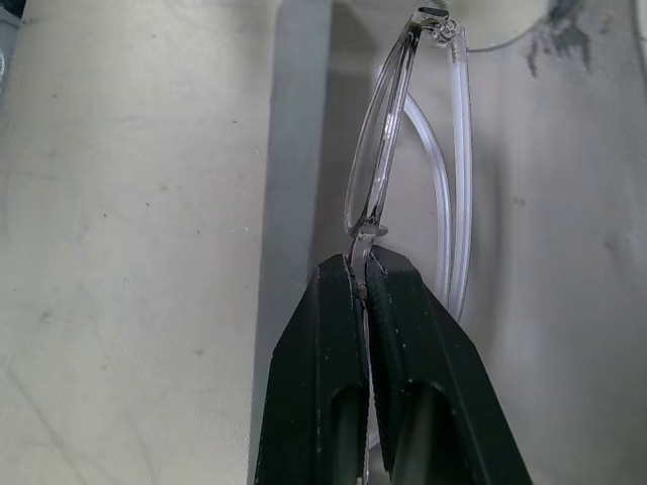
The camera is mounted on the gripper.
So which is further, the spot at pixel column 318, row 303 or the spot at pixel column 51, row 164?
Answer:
the spot at pixel column 51, row 164
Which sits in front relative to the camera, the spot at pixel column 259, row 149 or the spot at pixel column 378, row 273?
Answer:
the spot at pixel column 378, row 273
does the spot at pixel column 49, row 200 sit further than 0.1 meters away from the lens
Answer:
yes
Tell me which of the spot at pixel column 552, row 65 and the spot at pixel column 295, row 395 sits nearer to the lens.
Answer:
the spot at pixel column 295, row 395
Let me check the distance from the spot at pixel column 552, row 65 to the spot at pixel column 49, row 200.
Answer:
around 0.195 meters
